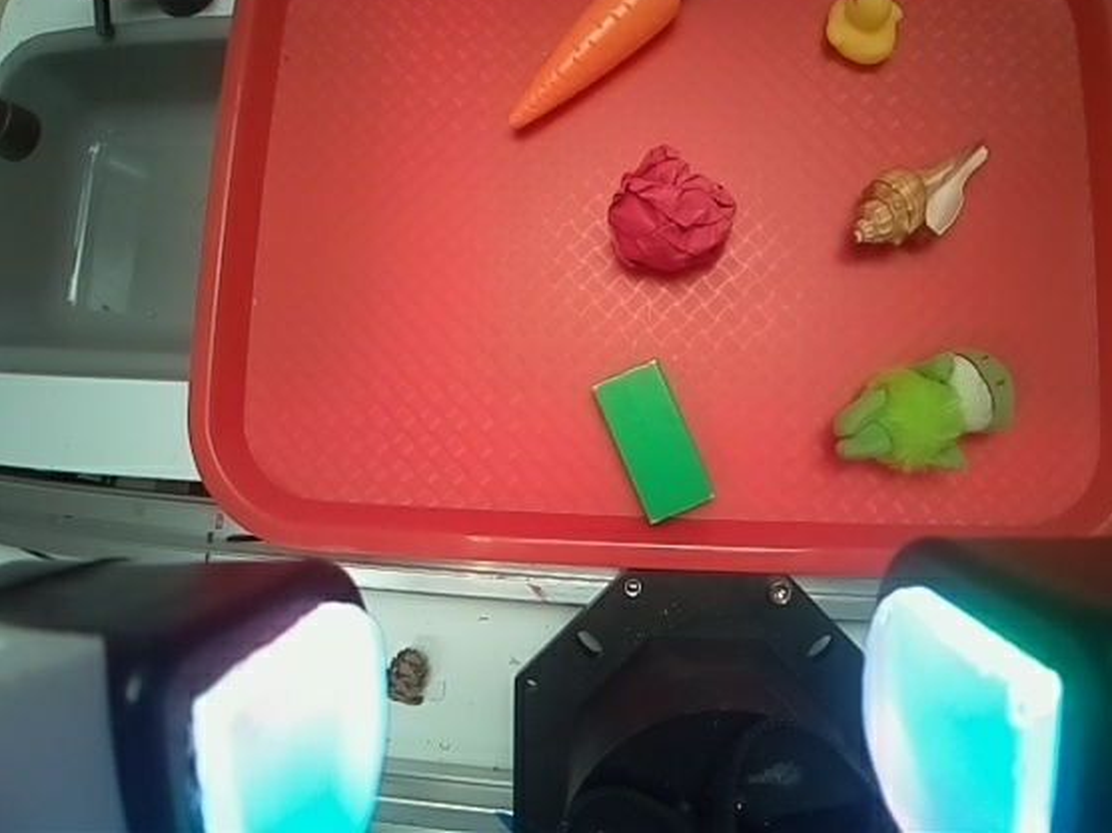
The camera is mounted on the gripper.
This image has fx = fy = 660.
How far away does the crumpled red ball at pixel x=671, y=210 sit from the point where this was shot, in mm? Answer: 283 mm
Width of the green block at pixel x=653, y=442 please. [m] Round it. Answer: 0.03 m
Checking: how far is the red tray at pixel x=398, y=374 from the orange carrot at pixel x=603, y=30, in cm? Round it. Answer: 19 cm
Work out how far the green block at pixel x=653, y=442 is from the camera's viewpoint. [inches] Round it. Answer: 11 in
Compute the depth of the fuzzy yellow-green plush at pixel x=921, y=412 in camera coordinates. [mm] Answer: 261 mm
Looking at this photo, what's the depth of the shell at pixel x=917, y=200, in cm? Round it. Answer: 28 cm
